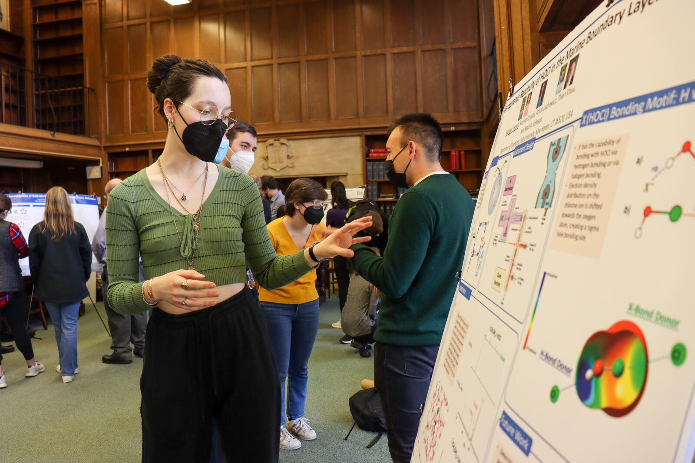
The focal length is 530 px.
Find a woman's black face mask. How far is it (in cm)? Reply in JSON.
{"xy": [201, 138], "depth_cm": 127.1}
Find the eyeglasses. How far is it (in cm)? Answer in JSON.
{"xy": [215, 115], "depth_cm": 128.9}
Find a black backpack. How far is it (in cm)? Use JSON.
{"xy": [368, 413], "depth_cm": 243.7}
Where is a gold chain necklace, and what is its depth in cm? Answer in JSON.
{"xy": [194, 216], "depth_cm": 125.2}
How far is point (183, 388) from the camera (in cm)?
120.1
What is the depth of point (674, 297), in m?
0.527
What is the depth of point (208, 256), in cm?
124.6
